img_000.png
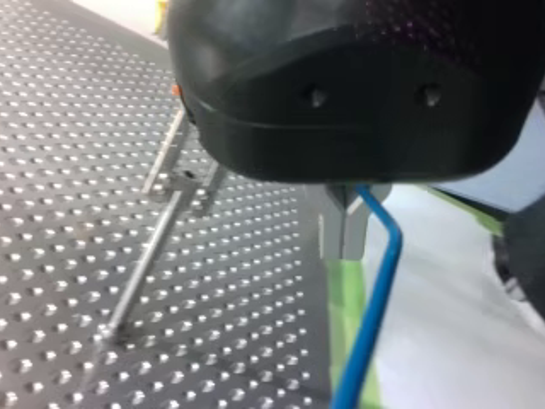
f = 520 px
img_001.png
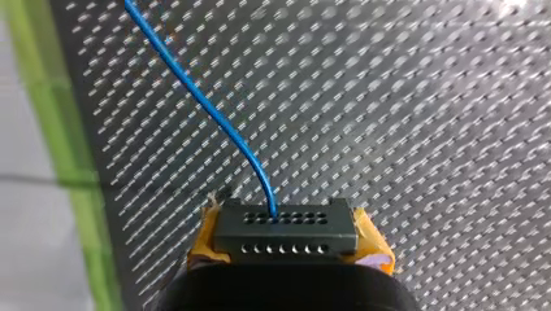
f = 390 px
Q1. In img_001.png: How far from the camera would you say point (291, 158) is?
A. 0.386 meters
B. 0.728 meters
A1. A. 0.386 meters

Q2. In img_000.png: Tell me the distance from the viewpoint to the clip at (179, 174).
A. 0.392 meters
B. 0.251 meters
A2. B. 0.251 meters

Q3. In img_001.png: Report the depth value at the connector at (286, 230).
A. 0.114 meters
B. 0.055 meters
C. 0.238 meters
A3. A. 0.114 meters

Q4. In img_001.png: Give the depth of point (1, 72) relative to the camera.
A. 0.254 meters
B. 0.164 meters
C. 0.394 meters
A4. C. 0.394 meters

